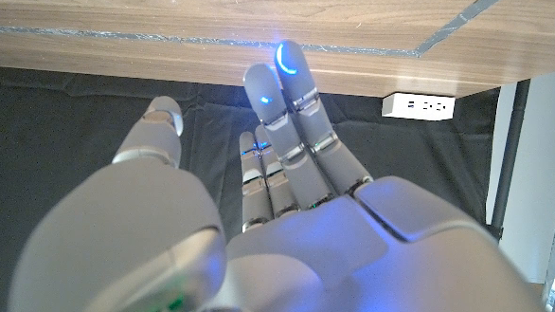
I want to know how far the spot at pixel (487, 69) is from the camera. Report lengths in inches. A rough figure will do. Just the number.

13

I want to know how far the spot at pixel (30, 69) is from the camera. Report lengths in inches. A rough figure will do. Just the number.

26

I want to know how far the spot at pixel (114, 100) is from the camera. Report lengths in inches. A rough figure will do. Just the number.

25

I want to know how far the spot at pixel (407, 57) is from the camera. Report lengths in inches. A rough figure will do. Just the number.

12

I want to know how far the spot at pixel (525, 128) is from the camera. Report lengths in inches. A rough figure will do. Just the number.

17

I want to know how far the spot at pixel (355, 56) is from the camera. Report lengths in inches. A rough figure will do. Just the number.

13

